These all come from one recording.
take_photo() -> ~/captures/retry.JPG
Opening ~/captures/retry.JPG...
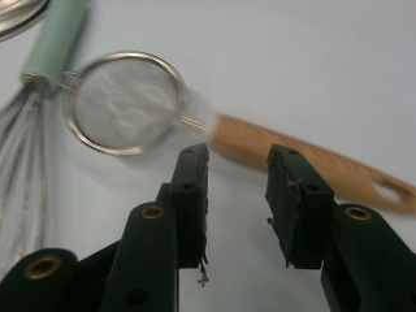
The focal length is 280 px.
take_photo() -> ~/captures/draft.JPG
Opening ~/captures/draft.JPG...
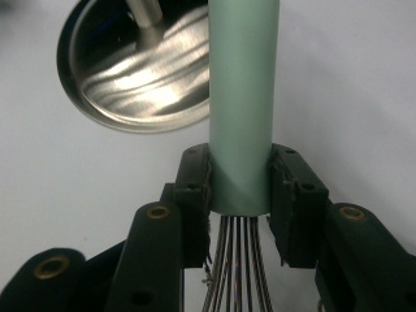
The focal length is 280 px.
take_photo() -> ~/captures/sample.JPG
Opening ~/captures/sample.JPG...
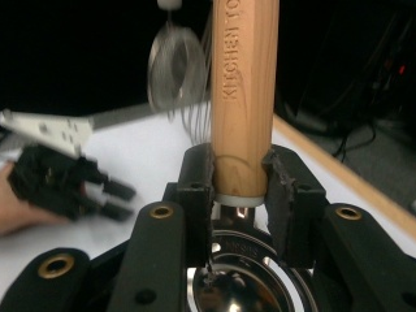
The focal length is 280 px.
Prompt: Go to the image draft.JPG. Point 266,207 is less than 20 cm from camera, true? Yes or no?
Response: Yes.

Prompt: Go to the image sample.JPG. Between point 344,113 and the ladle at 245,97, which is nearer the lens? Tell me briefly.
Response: The ladle at 245,97 is closest.

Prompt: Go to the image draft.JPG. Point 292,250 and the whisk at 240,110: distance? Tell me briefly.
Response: Close to 4.3 cm.

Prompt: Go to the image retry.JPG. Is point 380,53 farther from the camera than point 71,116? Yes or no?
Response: Yes.

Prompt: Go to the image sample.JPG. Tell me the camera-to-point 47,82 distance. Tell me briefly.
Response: 115.6 cm, roughly.

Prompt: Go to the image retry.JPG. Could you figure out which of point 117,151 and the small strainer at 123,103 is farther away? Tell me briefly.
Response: I'd go with the small strainer at 123,103.

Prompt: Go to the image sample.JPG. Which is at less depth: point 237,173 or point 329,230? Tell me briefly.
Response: Point 329,230 is nearer.

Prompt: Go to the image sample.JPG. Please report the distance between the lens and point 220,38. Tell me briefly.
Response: That's 9.3 cm.

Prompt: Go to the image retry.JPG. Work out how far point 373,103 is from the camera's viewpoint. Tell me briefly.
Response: The camera is 19.6 cm from point 373,103.

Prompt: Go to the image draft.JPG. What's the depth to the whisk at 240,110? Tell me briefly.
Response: Looks like 8.8 cm.

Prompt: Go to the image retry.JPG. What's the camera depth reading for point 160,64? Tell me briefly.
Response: Point 160,64 sits about 17.5 cm away.

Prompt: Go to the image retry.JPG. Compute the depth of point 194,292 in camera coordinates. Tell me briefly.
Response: It's about 14.1 cm away.

